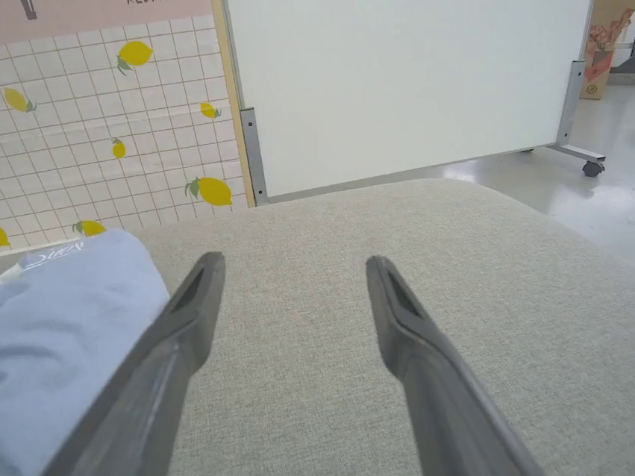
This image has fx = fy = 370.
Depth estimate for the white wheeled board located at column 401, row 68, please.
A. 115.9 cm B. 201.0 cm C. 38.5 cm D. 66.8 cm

A.

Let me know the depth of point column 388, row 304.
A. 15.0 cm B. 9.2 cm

B.

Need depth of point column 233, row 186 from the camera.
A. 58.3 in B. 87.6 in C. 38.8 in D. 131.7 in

C.

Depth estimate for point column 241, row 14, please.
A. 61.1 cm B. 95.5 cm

B.

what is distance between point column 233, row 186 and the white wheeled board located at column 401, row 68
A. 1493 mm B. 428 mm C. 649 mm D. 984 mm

C.

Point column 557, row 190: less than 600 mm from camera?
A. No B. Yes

A.

